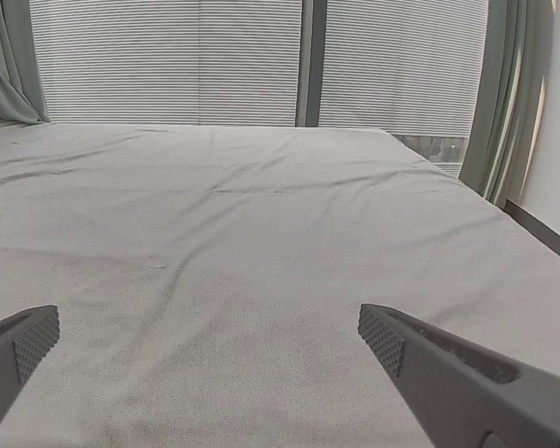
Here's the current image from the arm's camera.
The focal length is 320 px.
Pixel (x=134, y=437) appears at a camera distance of 0.295 m.
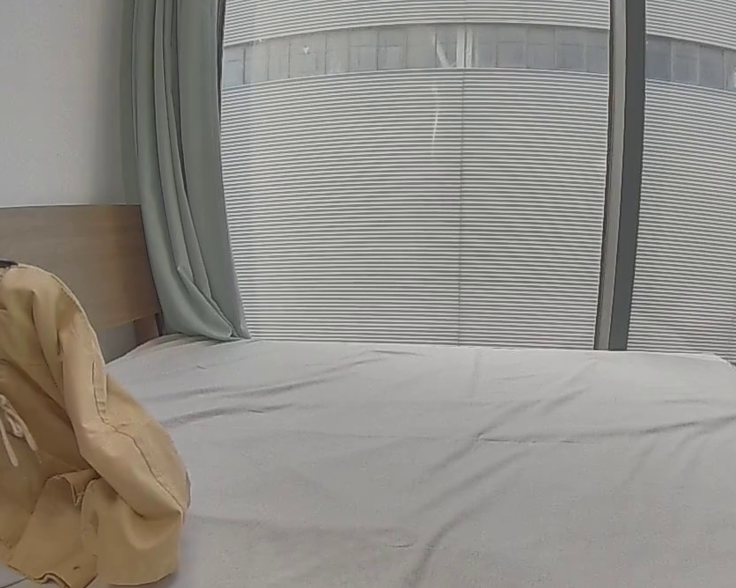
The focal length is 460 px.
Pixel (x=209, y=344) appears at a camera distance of 1.521 m.
